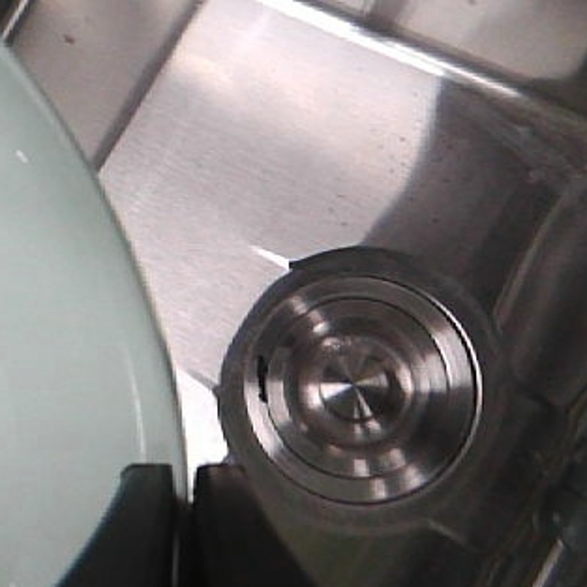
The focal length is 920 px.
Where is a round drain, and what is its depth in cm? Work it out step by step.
Pixel: (351, 377)
Edges: (243, 328), (475, 424)
Size in pixels = √((475 − 243)² + (424 − 328)²) = 251 px
Real size ≈ 11.6 cm
Depth = focal length × real size / size in pixels = 920 × 11.6 / 251 = 42.5 cm
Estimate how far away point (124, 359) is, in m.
0.136
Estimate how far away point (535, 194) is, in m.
0.420
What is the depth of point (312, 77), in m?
0.473
